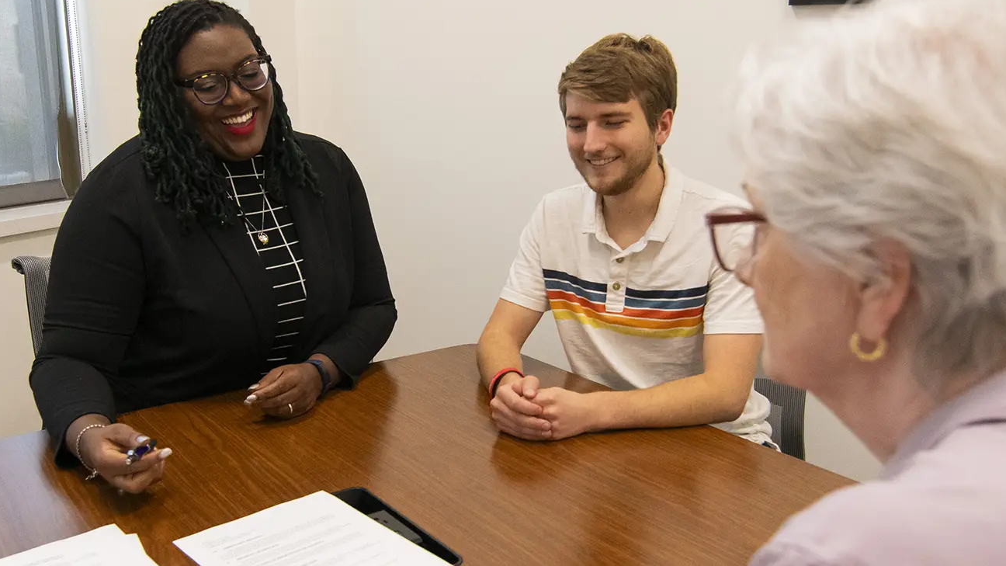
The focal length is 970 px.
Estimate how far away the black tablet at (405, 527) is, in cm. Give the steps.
Endpoints: (343, 489), (462, 563)
Real size: about 19.3 cm
Apparent size = sqrt((462 - 343)^2 + (563 - 489)^2) = 140 px
Depth = focal length * real size / apparent size = 970 * 19.3 / 140 = 133.7 cm
